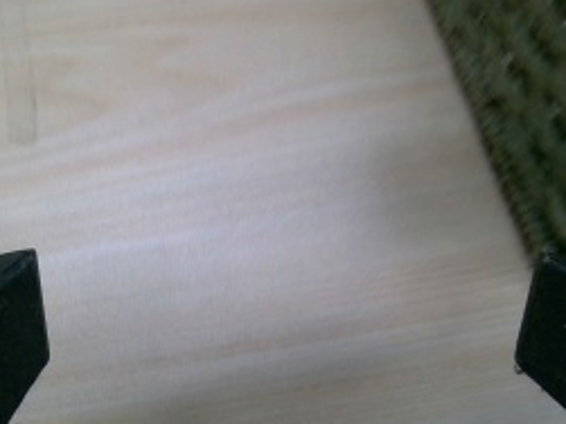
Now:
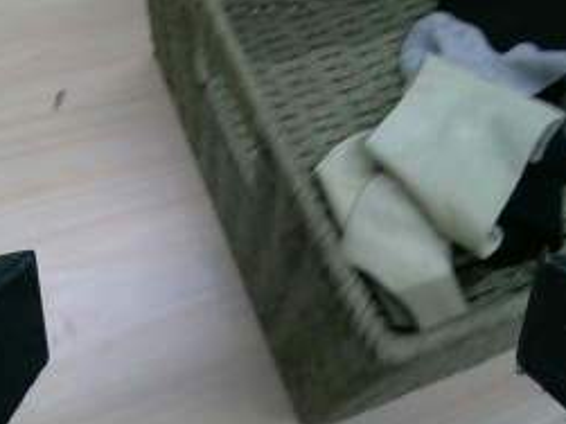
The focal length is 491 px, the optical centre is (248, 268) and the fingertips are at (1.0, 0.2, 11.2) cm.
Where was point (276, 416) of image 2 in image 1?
[500, 265]
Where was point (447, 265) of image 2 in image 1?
out of view
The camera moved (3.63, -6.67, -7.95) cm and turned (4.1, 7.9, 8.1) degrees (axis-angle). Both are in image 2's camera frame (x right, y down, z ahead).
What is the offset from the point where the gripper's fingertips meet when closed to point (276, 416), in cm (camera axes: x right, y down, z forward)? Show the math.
Match in image 1: (500, 265)
Lens distortion: small
With the camera's turn undone = (500, 265) rotated by (-4.1, -7.9, -8.1) degrees = (419, 270)
Disparity in y = 270 - 416 = -146 px
Pixels from centre = 270 - 268 = 2 px
Depth = (focal length * move down - pixels from centre * move ahead) / disparity = (491 * (-6.67) - 2 * (-7.95)) / (-146) = (-3274.97 - (-15.9)) / (-146) = -3259.07 / (-146) = 22.3 cm
Right of the camera = (x - centre x) * depth / focal length = (276 - 248) * 22.3 / 491 = 1.3 cm
Down from the camera = (y - centre y) * depth / focal length = (416 - 268) * 22.3 / 491 = 6.7 cm
From the fingertips = (right, down, depth) - fingertips = (1.3, 6.7, 22.3) - (1.0, 0.2, 11.2) = (0.3, 6.5, 11.1) cm
Is that point where the fingertips would close? no
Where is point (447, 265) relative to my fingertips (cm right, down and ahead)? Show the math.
Match in image 1: out of view, so can't triangulate
Depth: about 24.0 cm
Right of the camera = (x - centre x) * depth / focal length = (447 - 248) * 24.0 / 491 = 9.7 cm
Down from the camera = (y - centre y) * depth / focal length = (265 - 268) * 24.0 / 491 = -0.1 cm
From the fingertips = (right, down, depth) - fingertips = (9.7, -0.1, 24.0) - (1.0, 0.2, 11.2) = (8.7, -0.3, 12.8) cm
Is that point where the fingertips would close? no
